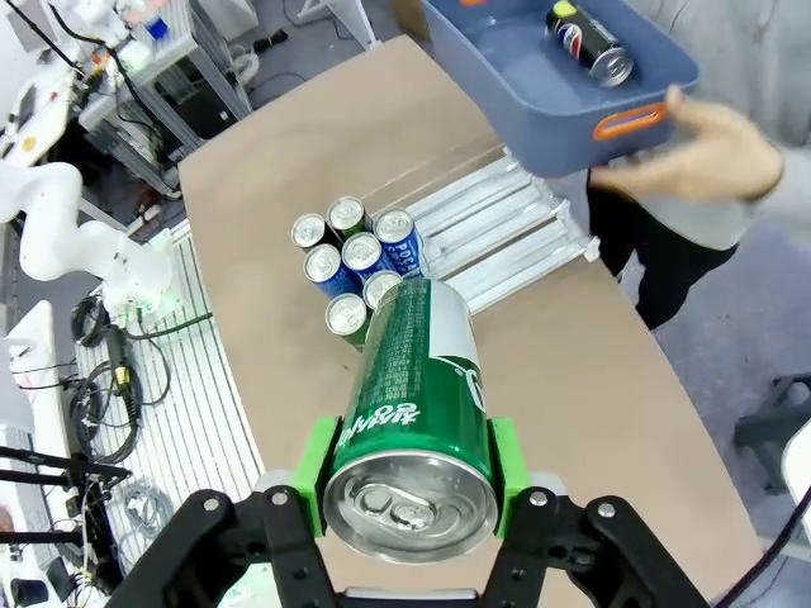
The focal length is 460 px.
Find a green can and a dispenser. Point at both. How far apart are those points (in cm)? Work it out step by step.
Green can: pixel (413, 393), depth ≈ 12.5 cm
Dispenser: pixel (506, 227), depth ≈ 67.6 cm
Offset across the image ≈ 22.0 cm
Depth offset = 67.6 - 12.5 = 55.1 cm
Total distance = √(offset across the image² + depth offset²) = √(22.0² + 55.1²) = 59.3 cm
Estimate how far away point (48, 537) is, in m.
0.695
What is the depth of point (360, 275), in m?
0.570
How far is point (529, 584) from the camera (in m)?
0.078
